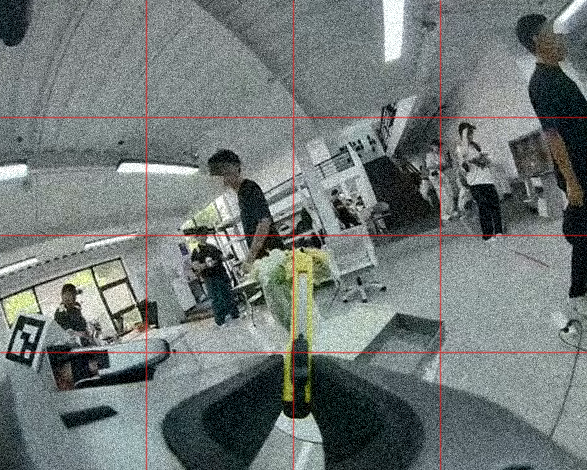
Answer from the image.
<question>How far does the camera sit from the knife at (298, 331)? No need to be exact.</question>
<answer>4 in</answer>
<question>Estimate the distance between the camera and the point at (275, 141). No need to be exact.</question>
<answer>142 in</answer>
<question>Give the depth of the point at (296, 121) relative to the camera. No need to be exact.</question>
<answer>124 in</answer>
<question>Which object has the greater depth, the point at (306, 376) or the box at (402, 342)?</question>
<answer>the box at (402, 342)</answer>
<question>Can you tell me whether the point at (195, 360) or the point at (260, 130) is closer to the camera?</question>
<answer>the point at (195, 360)</answer>
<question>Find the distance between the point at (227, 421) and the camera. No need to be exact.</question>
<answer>2 in</answer>
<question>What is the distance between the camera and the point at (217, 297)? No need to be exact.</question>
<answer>121 in</answer>
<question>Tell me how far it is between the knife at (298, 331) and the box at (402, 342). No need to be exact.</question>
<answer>18 in</answer>
